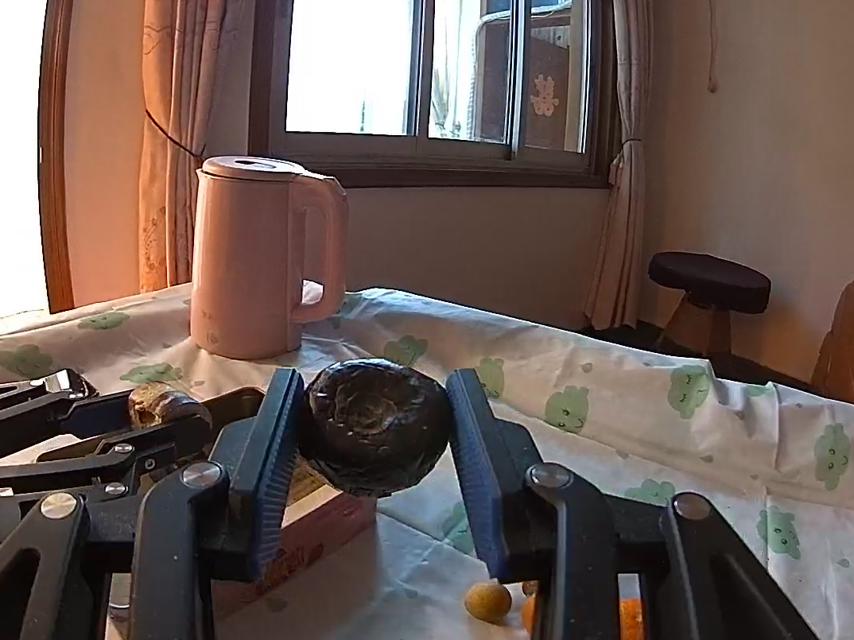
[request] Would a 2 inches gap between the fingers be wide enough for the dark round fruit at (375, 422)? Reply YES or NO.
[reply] YES
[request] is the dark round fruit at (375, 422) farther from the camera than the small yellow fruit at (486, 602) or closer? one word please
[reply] closer
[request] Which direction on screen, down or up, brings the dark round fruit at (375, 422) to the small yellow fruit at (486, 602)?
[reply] down
